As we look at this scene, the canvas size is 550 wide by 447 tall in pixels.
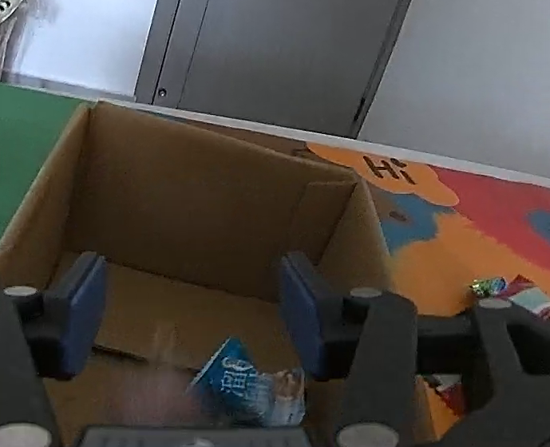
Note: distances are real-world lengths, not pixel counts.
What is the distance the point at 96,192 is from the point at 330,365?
9.37 inches

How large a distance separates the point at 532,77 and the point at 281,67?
3.134ft

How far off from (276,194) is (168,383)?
0.116 m

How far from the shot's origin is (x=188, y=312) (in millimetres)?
333

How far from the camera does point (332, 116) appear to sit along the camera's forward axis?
2.272 metres

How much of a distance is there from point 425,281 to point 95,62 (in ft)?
5.634

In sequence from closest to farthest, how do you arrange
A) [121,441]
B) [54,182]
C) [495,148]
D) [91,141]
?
[121,441] → [54,182] → [91,141] → [495,148]

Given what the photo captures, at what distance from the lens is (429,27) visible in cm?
189.1

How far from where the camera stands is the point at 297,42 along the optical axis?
204.8 cm

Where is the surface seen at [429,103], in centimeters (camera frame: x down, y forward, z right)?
(-37.7, 187.8, 51.0)

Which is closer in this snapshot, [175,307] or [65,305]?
[65,305]

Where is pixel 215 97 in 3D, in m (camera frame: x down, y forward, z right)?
(-0.451, 2.100, -0.213)

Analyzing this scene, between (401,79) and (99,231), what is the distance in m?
1.867

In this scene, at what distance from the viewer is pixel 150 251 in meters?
0.340

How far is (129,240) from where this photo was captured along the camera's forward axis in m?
0.335

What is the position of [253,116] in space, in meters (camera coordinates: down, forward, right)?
(-0.394, 2.185, -0.078)

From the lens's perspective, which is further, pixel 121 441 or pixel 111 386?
pixel 111 386

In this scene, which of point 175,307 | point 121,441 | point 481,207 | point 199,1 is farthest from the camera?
point 199,1

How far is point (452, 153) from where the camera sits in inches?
68.50

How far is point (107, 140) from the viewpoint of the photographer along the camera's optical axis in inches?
11.88

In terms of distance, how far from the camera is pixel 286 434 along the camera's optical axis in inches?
2.61

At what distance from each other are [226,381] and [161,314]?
0.233 feet

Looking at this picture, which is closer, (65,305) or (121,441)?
(121,441)
